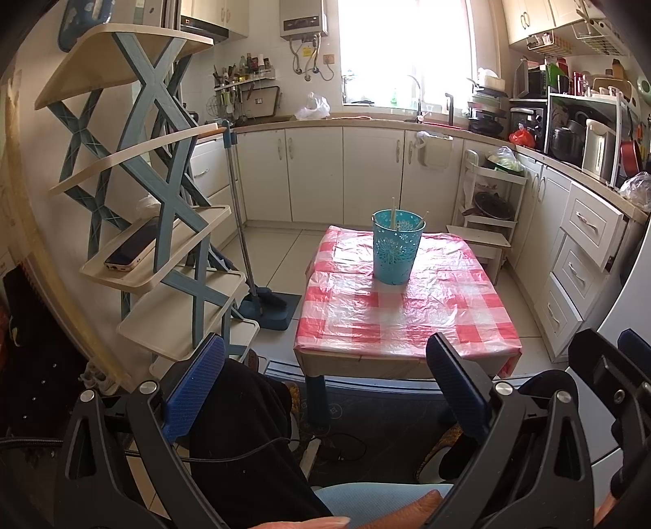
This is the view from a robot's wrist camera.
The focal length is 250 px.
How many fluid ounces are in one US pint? 16 fluid ounces
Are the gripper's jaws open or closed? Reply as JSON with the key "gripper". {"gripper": "open"}
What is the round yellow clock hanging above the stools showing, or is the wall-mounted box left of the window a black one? The wall-mounted box left of the window is white, not black, and no round yellow clock is visible.
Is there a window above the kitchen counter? Yes, there is a bright window above the counter.
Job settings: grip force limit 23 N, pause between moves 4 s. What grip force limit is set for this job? 23 N
Is the camera closer to the red-and-white checked cloth at pixel (407, 313) than to the spot at (247, 71)? Write 1 for yes and 0 for no. 1
